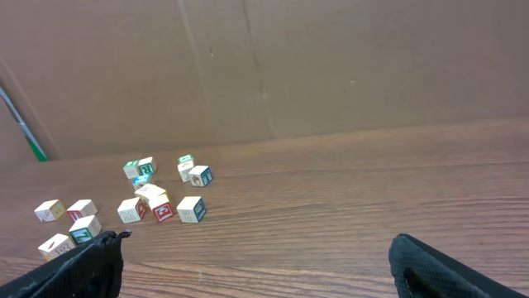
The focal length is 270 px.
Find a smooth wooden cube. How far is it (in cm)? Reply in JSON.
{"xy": [131, 210], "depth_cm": 44.9}
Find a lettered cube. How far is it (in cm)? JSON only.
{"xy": [59, 244], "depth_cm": 39.6}
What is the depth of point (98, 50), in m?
0.677
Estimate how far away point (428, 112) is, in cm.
54.9
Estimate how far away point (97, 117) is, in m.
0.781
